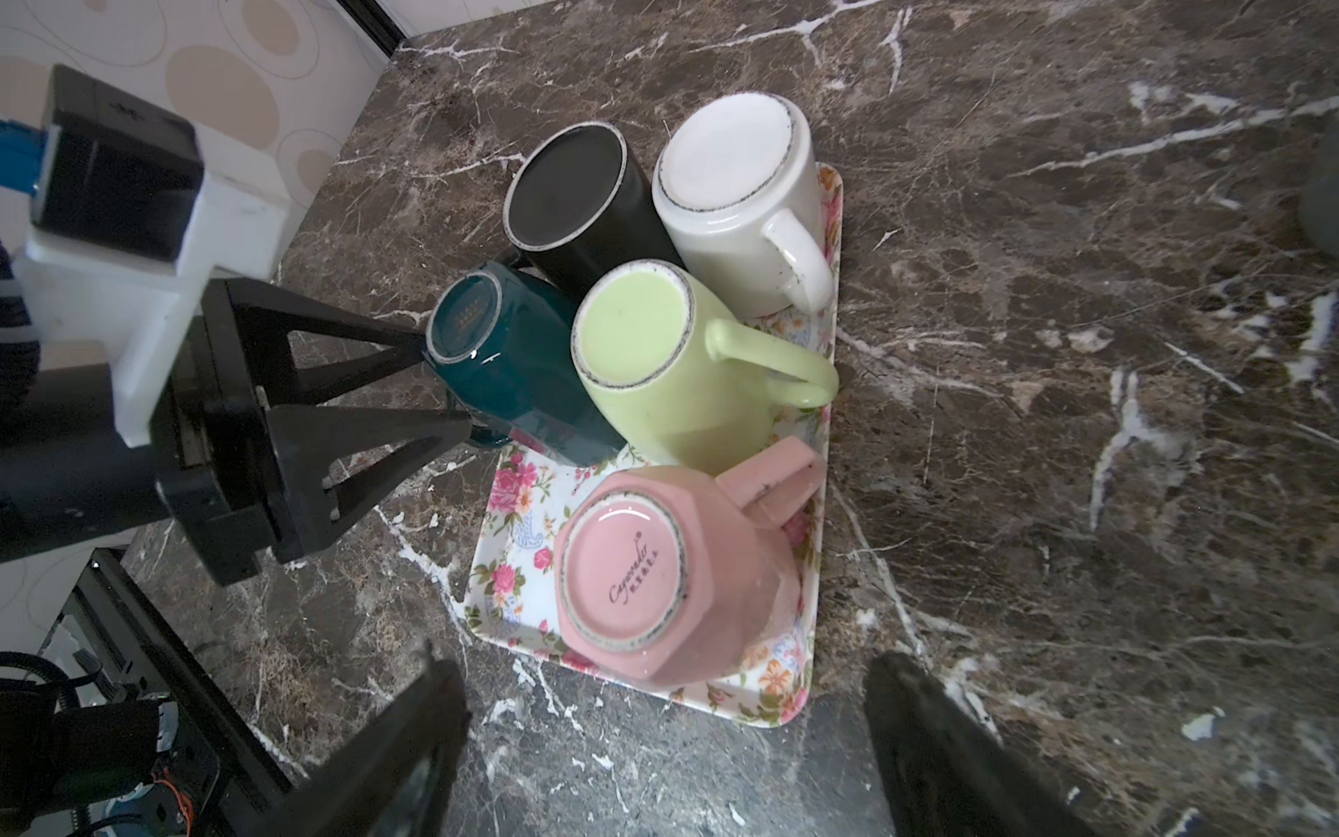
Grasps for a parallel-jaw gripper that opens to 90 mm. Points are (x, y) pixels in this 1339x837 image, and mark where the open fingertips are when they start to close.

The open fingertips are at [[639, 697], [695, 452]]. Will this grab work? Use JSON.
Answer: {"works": true}

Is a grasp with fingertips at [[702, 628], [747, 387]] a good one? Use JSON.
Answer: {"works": false, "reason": "finger_hits_object"}

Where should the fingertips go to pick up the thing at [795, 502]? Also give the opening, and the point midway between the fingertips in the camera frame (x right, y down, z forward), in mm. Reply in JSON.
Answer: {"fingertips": [[664, 707], [706, 451]], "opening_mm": 86, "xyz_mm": [7, 54, 174]}

